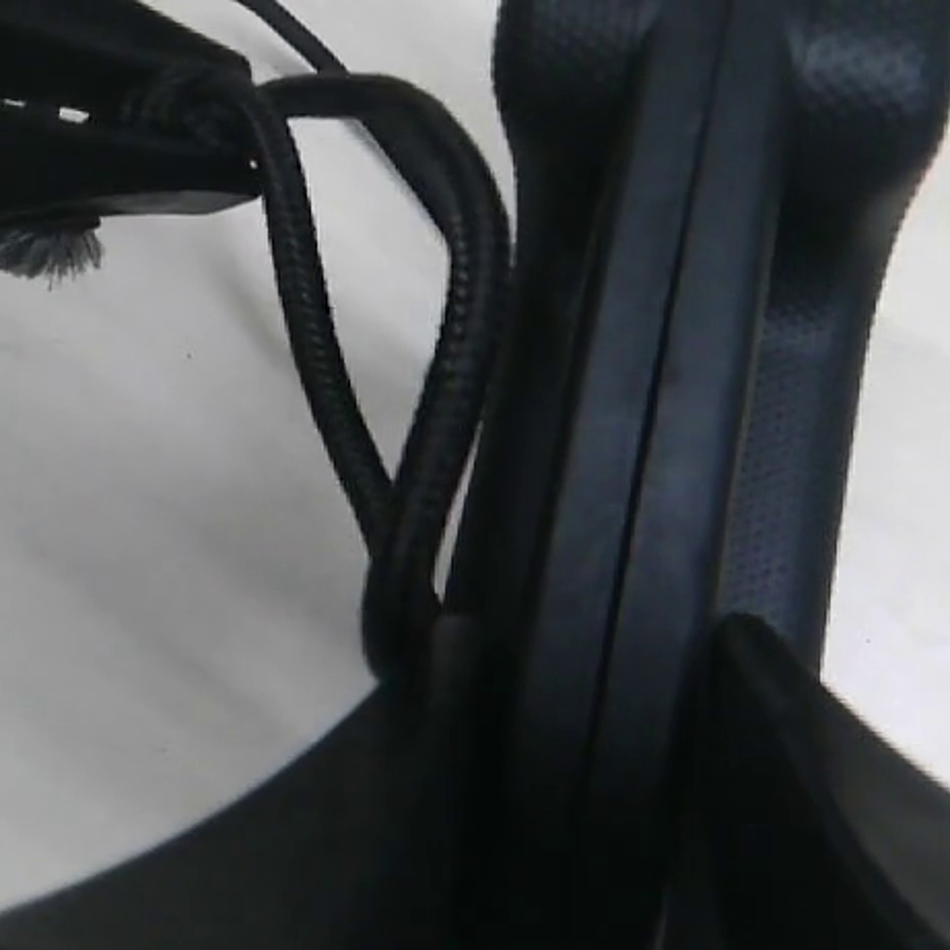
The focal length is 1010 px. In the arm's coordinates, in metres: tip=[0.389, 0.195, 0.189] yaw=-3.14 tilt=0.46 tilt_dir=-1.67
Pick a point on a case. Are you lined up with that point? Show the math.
Case: pixel (679, 310)
Spot straight below the gripper: (585, 736)
Gap right in the image: about 0.007 m
Gap up in the image: about 0.047 m
Image right, in the arm's axes = (cos(yaw), sin(yaw)) = (cos(-3.14), sin(-3.14)) = (-1.000, -0.002)
Image up, in the arm's axes = (-sin(yaw), cos(yaw)) = (0.002, -1.000)
Move = gap right * image right + gap up * image up = 0.007 * (-1.000, -0.002) + 0.047 * (0.002, -1.000) = (-0.007, -0.047) m
New position = tip + move = (0.389, 0.195) + (-0.007, -0.047) = (0.382, 0.148) m
Length of the move = sqrt((-0.007)^2 + (-0.047)^2) = 0.048 m
Lined up (within 0.02 m)? 0.048 >= 0.02, so no
